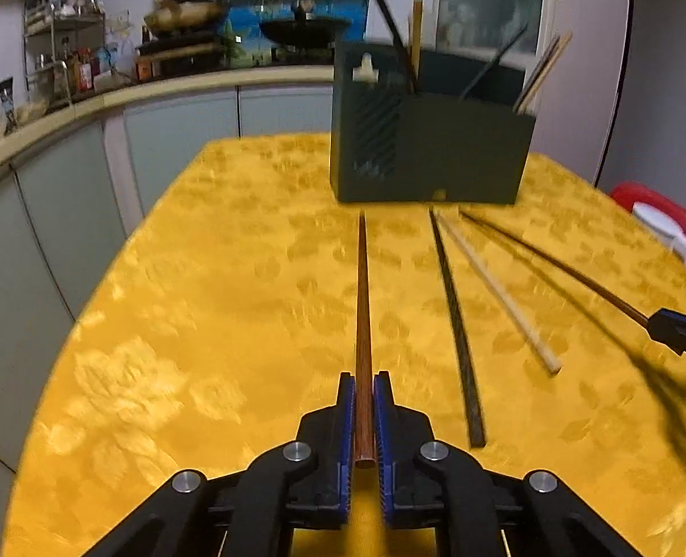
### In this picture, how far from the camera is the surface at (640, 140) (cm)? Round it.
143

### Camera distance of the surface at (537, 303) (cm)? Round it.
23

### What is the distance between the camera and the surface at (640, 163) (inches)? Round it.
58

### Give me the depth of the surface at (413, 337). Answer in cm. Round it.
20

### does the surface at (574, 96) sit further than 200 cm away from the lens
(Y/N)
N

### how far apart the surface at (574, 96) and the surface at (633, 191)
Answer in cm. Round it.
31

